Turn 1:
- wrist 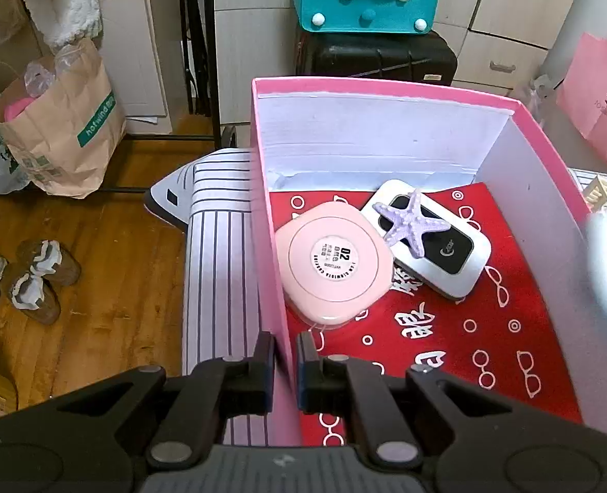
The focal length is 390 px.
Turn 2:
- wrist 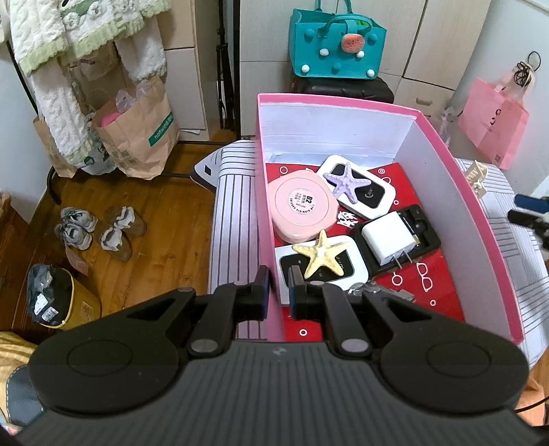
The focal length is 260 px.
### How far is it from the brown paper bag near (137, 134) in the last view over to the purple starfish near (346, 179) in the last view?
82.2 cm.

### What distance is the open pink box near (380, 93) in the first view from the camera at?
23.1 cm.

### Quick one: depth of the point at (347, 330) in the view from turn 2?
6.5 cm.

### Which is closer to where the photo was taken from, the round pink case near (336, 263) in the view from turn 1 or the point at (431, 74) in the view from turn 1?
The round pink case near (336, 263) in the view from turn 1.

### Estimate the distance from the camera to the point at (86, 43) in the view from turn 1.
76.9 cm.

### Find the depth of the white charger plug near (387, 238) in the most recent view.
23.5 cm.

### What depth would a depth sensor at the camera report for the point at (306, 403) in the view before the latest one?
9.4 cm.

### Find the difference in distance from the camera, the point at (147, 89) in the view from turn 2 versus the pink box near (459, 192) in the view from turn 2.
57.5 cm.

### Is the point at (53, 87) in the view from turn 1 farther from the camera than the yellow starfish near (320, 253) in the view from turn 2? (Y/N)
Y.

